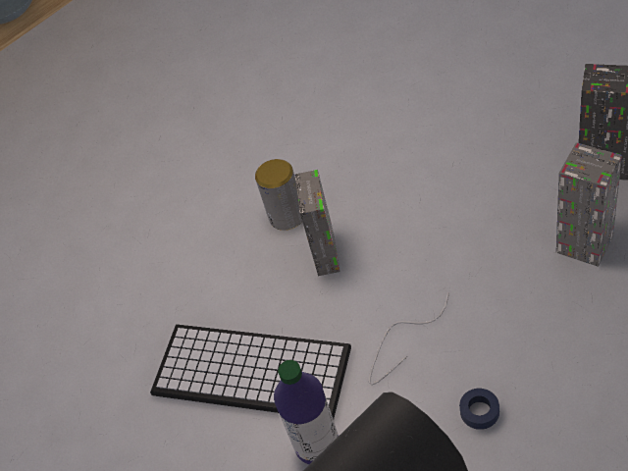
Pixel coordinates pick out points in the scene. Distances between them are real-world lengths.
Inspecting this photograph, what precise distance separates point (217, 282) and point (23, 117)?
665mm

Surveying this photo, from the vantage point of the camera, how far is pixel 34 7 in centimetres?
223.7

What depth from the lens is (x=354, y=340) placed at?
152.5cm

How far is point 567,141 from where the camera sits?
1707 mm

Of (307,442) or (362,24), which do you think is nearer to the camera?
(307,442)

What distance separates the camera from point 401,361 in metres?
1.482

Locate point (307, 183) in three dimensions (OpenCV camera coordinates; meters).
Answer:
(-0.010, -0.082, 1.525)

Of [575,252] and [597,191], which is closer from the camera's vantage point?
[597,191]

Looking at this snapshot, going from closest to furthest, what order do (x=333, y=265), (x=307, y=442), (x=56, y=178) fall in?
(x=307, y=442), (x=333, y=265), (x=56, y=178)

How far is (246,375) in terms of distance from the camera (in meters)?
1.498

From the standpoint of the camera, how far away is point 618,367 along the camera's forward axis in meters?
1.415

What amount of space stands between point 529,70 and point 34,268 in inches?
39.47

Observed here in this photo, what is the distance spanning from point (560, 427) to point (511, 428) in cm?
6.9

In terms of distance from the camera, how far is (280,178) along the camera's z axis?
5.266ft

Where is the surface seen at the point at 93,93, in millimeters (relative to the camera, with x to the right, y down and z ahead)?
(-466, -300, 2020)

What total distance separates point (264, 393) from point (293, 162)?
19.69 inches

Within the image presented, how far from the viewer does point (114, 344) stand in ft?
5.252
